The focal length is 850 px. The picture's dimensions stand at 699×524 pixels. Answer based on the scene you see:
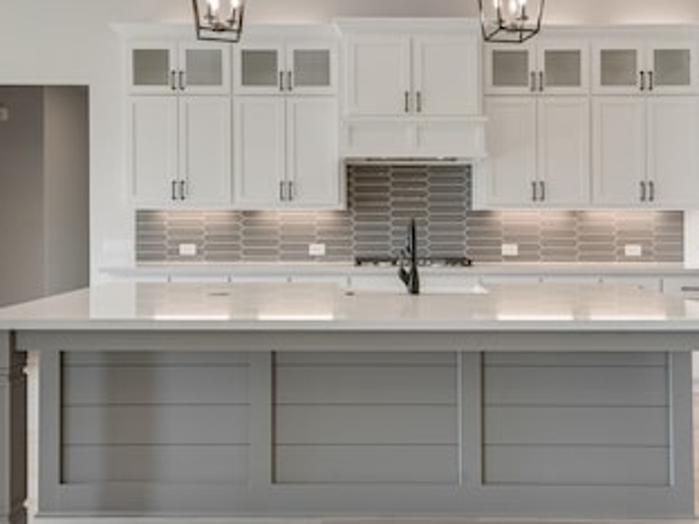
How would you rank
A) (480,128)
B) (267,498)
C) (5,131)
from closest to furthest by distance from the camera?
(267,498) → (480,128) → (5,131)

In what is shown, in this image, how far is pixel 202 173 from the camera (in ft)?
19.8

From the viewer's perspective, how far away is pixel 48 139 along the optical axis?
795 cm

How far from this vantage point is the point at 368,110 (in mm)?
5831

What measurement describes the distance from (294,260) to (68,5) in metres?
2.57

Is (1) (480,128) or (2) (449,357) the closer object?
(2) (449,357)

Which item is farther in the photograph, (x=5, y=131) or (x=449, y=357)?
(x=5, y=131)

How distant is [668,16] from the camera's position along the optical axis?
6260 millimetres

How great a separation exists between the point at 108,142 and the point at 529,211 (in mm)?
3211

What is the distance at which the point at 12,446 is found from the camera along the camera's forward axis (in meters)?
2.85

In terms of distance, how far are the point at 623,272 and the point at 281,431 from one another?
327cm

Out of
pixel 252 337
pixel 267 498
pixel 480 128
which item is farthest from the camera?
pixel 480 128

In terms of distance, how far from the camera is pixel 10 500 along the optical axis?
2.86m

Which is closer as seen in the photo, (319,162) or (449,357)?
(449,357)

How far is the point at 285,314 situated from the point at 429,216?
12.0 ft

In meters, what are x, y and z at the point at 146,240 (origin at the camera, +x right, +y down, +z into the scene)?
(-1.51, -0.17, 6.43)

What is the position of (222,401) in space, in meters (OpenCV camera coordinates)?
(-0.48, 0.53, 3.30)

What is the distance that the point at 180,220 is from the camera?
642cm

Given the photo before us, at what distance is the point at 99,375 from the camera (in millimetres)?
3330

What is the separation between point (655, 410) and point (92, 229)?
451 centimetres

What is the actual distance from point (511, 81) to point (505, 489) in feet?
11.5

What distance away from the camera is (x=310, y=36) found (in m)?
5.99

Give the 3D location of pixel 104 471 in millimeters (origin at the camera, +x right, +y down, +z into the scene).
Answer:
(-942, 803, 3353)
